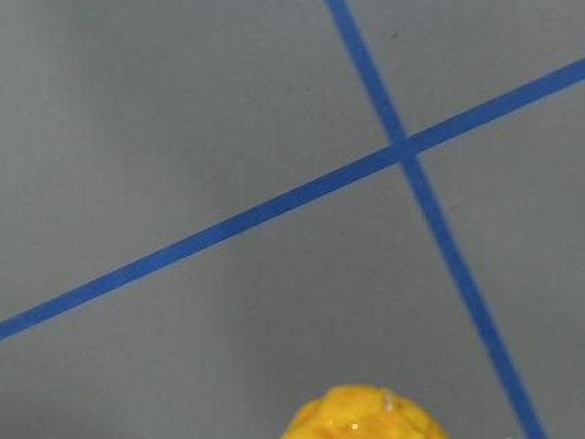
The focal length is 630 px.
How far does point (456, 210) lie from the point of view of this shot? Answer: About 32.5 cm.
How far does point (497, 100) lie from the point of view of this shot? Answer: About 31.3 cm.
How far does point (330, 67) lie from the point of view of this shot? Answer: About 33.0 cm.
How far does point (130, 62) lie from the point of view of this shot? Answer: About 35.5 cm.
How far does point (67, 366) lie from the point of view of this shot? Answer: About 38.9 cm.
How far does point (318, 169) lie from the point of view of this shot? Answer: About 33.9 cm.
